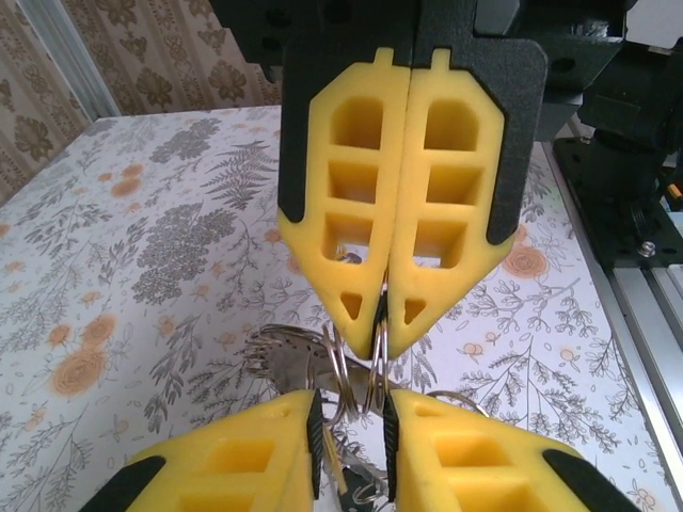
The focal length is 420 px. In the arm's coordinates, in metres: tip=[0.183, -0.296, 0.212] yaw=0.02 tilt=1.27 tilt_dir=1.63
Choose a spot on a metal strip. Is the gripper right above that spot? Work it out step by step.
Metal strip: at (663, 436)
Where the gripper would land: below the picture
Gap right in the picture ≈ 0.169 m
Gap up in the picture ≈ 0.066 m
Picture right, in the arm's axes = (cos(yaw), sin(yaw)) = (cos(0.02), sin(0.02)) = (1.000, 0.020)
Picture up, in the arm's axes = (-sin(yaw), cos(yaw)) = (-0.020, 1.000)
Move = gap right × picture right + gap up × picture up = 0.169 × (1.000, 0.020) + 0.066 × (-0.020, 1.000) = (0.168, 0.069) m
New position = tip + move = (0.183, -0.296) + (0.168, 0.069) = (0.351, -0.227) m
Length of the move = √(0.168² + 0.069²) = 0.182 m
Lined up (within 0.02 m)? 0.182 ≥ 0.02, so no
